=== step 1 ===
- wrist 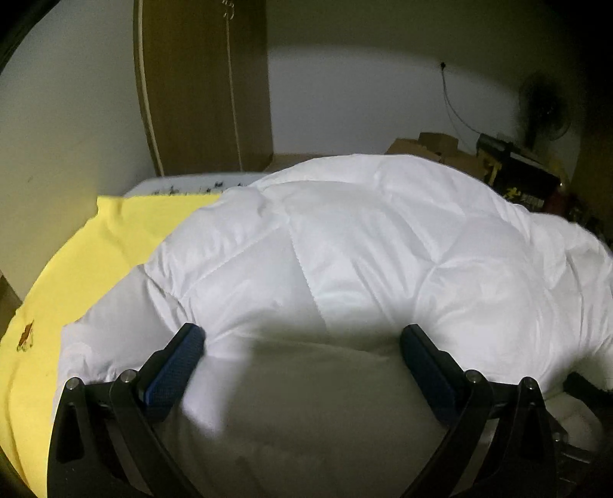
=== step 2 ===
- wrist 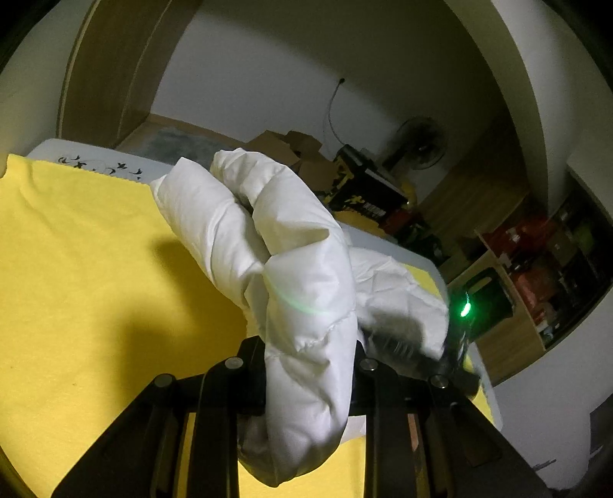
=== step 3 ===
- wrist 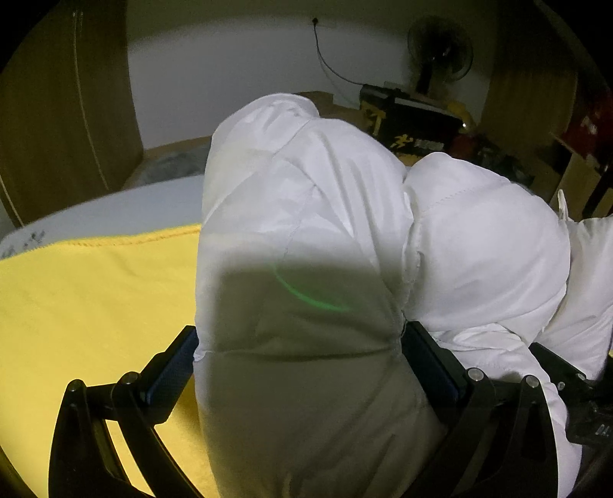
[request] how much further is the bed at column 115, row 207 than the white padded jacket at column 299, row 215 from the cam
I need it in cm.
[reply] 11.3 centimetres.
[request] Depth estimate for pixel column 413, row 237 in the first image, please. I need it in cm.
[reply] 13.2 centimetres.
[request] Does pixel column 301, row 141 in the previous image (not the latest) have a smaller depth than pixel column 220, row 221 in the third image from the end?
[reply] No.
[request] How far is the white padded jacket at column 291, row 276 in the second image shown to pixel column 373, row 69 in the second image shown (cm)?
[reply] 184.3 centimetres.
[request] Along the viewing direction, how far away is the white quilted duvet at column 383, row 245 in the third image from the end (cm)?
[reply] 12.7 centimetres.
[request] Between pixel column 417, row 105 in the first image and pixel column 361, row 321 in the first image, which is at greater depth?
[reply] Pixel column 417, row 105 in the first image.
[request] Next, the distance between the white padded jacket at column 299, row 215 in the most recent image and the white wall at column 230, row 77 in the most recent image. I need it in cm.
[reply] 143.1 centimetres.
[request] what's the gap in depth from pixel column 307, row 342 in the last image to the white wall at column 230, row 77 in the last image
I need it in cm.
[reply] 92.2 centimetres.
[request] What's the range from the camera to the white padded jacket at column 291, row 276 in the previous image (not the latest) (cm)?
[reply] 8.5 centimetres.
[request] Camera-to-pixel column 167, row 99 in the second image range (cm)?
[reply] 110.5 centimetres.
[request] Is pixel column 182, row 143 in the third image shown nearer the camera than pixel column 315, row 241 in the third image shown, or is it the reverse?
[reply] Pixel column 315, row 241 in the third image shown.
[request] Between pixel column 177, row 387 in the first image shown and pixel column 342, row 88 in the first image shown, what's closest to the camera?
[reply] Pixel column 177, row 387 in the first image shown.
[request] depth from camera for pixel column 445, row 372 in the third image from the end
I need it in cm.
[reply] 6.4 centimetres.
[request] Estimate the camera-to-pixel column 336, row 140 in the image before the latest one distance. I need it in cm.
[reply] 164.8 centimetres.
